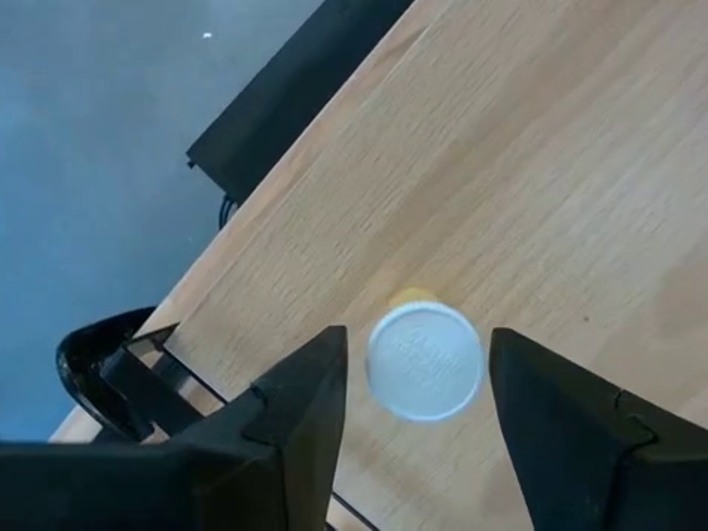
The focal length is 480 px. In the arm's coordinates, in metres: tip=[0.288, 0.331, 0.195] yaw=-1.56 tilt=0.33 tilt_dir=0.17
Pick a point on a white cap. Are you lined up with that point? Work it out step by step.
White cap: pixel (423, 360)
Where the gripper would land: (428, 351)
Gap right in the picture ≈ -0.001 m
Gap up in the picture ≈ -0.001 m
Picture right, in the arm's axes = (cos(yaw), sin(yaw)) = (cos(-1.56), sin(-1.56)) = (0.011, -1.000)
Picture up, in the arm's axes = (-sin(yaw), cos(yaw)) = (1.000, 0.011)
Move = gap right × picture right + gap up × picture up = -0.001 × (0.011, -1.000) + (-0.001) × (1.000, 0.011) = (-0.001, 0.001) m
New position = tip + move = (0.288, 0.331) + (-0.001, 0.001) = (0.287, 0.332) m
Length of the move = √((-0.001)² + 0.001²) = 0.001 m
Lined up (within 0.02 m)? 0.001 < 0.02, so yes
